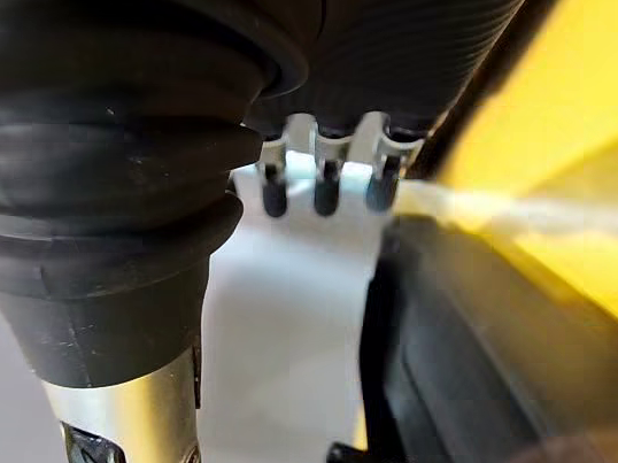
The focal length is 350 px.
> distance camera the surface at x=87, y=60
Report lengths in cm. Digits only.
3.9
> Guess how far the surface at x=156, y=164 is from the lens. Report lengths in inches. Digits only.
1.9
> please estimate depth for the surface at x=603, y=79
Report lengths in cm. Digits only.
11.8
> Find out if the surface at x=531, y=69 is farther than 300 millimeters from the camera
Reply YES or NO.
NO
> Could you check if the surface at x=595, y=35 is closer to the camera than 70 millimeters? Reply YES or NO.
NO
